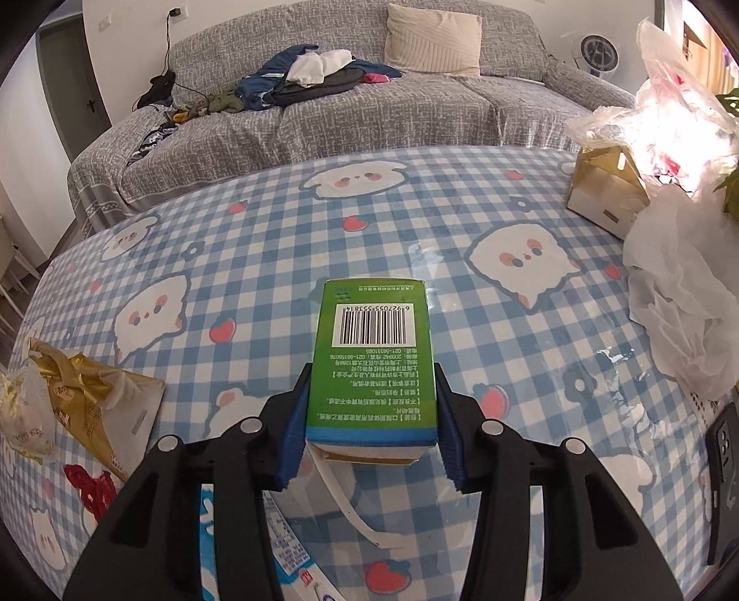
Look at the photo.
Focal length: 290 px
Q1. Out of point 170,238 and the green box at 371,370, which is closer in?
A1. the green box at 371,370

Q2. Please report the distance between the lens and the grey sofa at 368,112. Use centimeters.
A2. 69.1 cm, roughly.

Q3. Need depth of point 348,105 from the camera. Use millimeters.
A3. It's roughly 679 mm from the lens.

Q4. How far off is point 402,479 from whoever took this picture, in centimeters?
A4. It's 13.2 cm away.

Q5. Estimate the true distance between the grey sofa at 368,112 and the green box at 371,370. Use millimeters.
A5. That's roughly 806 mm.

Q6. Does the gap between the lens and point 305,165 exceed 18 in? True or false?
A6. false

